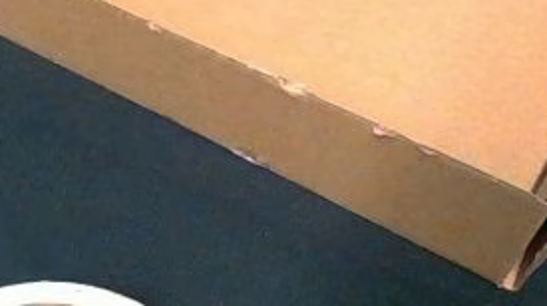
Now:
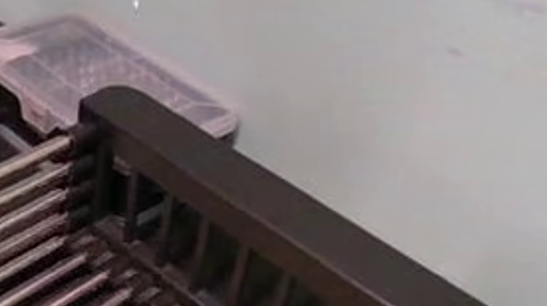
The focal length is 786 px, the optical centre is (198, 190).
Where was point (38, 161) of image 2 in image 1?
out of view
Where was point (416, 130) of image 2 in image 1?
out of view
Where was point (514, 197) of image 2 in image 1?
out of view
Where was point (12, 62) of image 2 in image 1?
out of view
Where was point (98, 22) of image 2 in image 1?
out of view
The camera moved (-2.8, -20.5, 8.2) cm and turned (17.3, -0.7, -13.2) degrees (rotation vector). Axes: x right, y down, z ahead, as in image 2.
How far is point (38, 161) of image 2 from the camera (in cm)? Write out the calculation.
Match in image 1: out of view, so can't triangulate
Estimated depth ≈ 36.0 cm
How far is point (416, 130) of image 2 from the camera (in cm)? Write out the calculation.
Match in image 1: out of view, so can't triangulate
Estimated depth ≈ 37.8 cm
